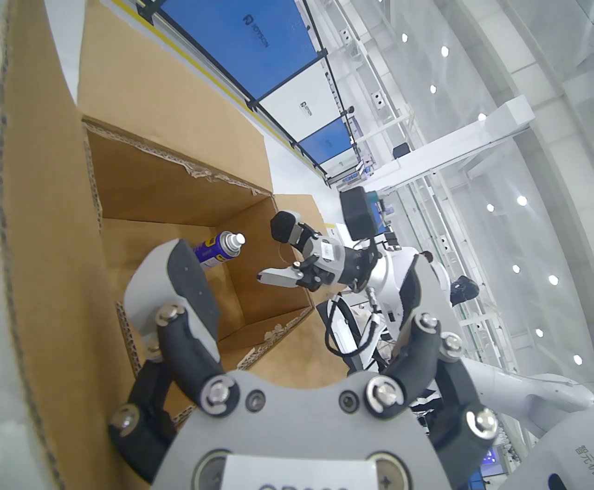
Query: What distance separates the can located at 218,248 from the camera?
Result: approx. 34.3 centimetres
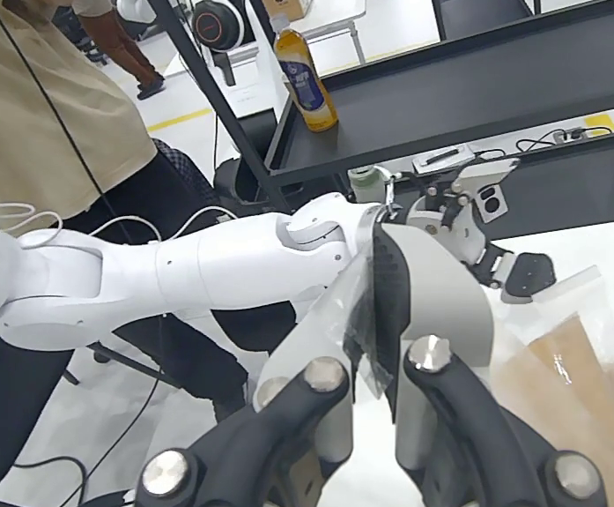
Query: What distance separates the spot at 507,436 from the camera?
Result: approx. 6.7 centimetres
